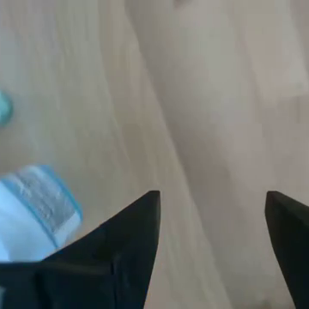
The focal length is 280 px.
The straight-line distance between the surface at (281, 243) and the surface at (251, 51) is 18.3 centimeters.
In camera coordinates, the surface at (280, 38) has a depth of 22.4 centimeters.
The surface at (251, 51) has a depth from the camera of 22.5 centimeters.
